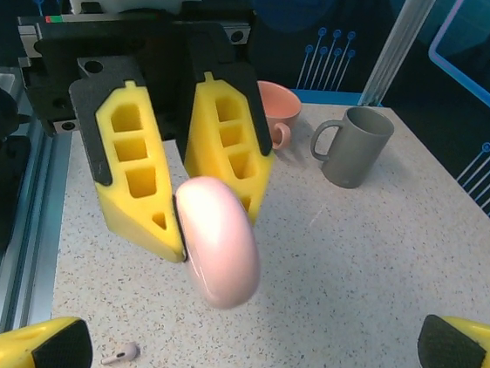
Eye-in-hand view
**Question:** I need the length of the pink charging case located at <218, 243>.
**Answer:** 1.8 in

